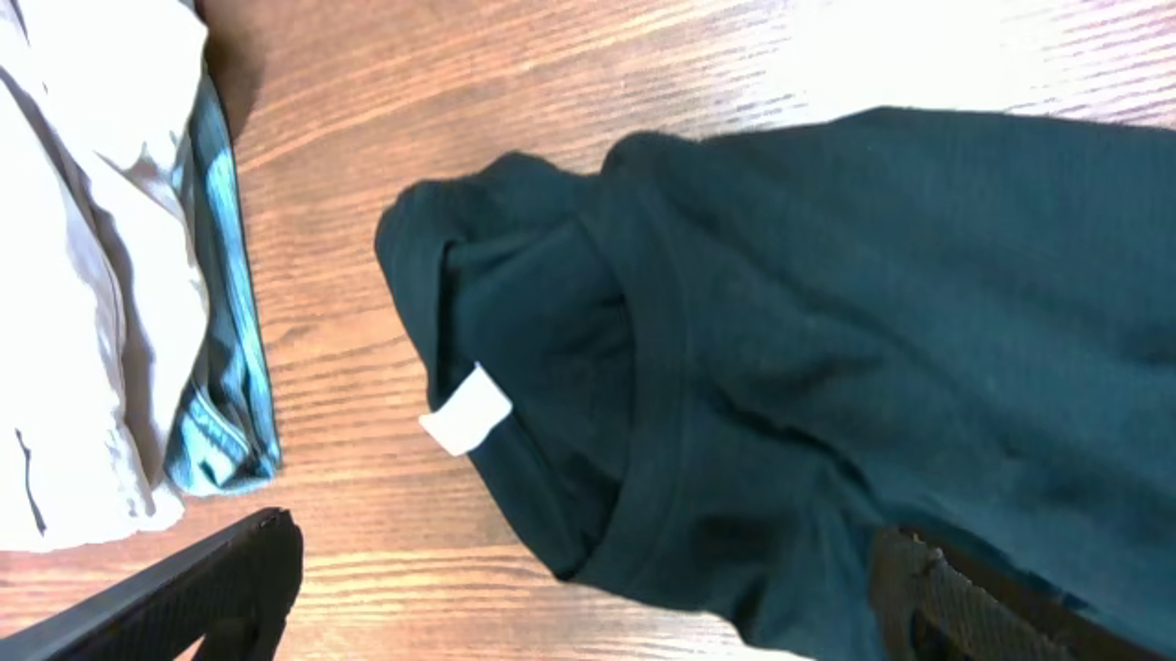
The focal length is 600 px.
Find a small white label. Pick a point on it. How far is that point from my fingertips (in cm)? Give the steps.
Where the fingertips would meet: at (584, 543), depth ≈ 9.5 cm
Small white label: at (474, 410), depth ≈ 26.8 cm
Forward = object depth - fingertip depth = 26.8 - 9.5 = 17.3 cm
Right of the fingertips ≈ -5.1 cm
Down from the fingertips ≈ 0.1 cm
Distance = √(forward² + right² + down²) = √(17.3² + (-5.1)² + 0.1²) = 18.0 cm
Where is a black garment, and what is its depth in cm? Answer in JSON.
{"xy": [818, 327], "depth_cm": 23.3}
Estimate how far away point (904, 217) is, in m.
0.22
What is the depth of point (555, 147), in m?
0.26
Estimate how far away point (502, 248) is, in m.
0.25
